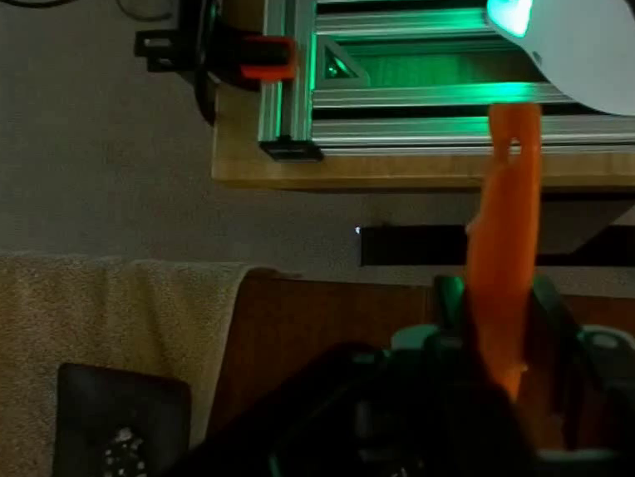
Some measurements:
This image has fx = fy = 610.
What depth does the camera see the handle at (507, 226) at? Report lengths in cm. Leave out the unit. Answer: 14.9
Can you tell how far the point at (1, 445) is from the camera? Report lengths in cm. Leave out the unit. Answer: 49.0
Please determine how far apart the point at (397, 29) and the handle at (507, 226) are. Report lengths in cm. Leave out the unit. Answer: 30.8
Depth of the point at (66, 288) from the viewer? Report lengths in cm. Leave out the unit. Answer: 50.0
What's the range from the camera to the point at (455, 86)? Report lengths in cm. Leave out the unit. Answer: 40.3
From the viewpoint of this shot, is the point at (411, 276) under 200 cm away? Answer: Yes
